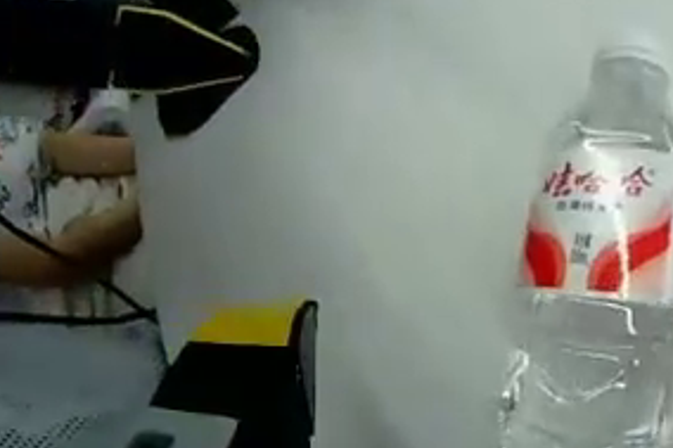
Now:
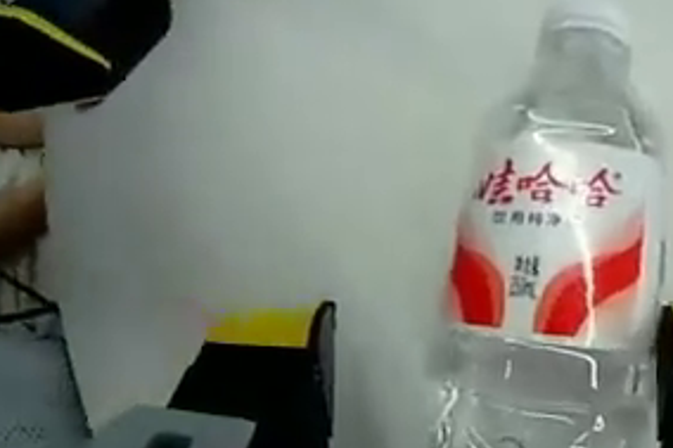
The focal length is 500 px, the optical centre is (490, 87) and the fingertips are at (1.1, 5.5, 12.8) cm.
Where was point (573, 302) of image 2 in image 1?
[616, 267]
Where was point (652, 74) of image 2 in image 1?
out of view
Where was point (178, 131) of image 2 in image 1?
[272, 158]
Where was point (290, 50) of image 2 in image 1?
[367, 87]
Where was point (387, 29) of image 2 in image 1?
[454, 63]
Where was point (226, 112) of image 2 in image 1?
[316, 141]
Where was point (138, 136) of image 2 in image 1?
[232, 164]
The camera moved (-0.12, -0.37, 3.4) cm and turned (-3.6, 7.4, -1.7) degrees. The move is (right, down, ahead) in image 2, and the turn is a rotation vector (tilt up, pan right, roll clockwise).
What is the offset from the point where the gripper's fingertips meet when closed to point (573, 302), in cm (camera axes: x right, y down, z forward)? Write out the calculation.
Match in image 1: (616, 267)
Lens distortion: large, but it mostly cancels out here
With the camera's turn undone = (616, 267) rotated by (3.6, -7.4, 1.7) degrees = (543, 231)
Parallax in y = 231 - 302 = -71 px
Pixels from centre = 231 - 87 = 144 px
Depth = (focal length · move down - pixels from centre · move ahead) / parallax = (500 · (-0.37) - 144 · 3.4) / (-71) = (-185 - 489.6) / (-71) = -674.6 / (-71) = 9.5 cm
Right of the camera ≈ 1.7 cm
Down from the camera ≈ 4.4 cm
From the fingertips = (right, down, depth) - fingertips = (1.7, 4.4, 9.5) - (1.1, 5.5, 12.8) = (0.6, -1.1, -3.3) cm
Between the fingers? maybe
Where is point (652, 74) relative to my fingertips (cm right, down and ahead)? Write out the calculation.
Match in image 1: out of view, so can't triangulate
Depth ≈ 19.2 cm
Right of the camera ≈ 6.5 cm
Down from the camera ≈ -0.5 cm
From the fingertips = (right, down, depth) - fingertips = (6.5, -0.5, 19.2) - (1.1, 5.5, 12.8) = (5.4, -6.0, 6.4) cm
Between the fingers? no
